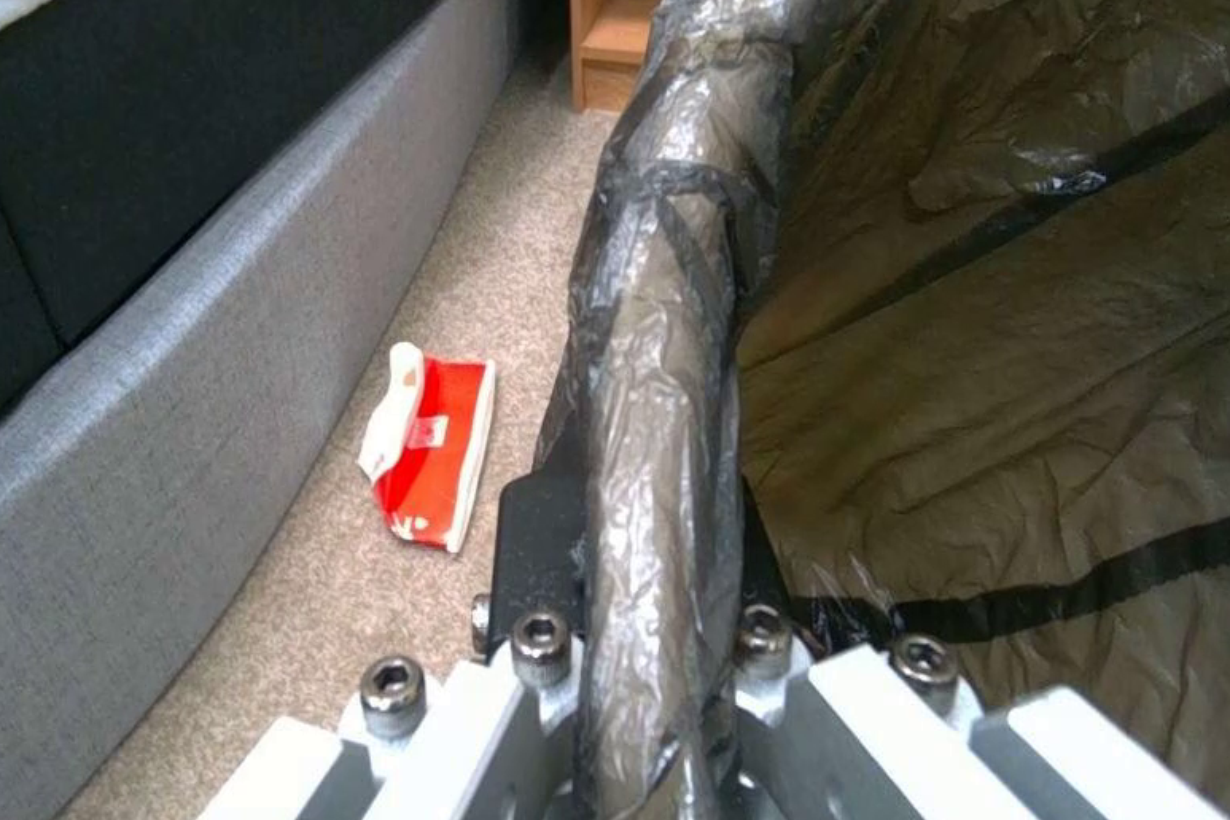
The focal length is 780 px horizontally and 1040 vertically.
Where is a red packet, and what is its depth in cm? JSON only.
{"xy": [427, 432], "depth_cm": 68.1}
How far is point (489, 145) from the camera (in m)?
0.96
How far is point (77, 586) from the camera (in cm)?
49.5
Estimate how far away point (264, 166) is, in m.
0.62
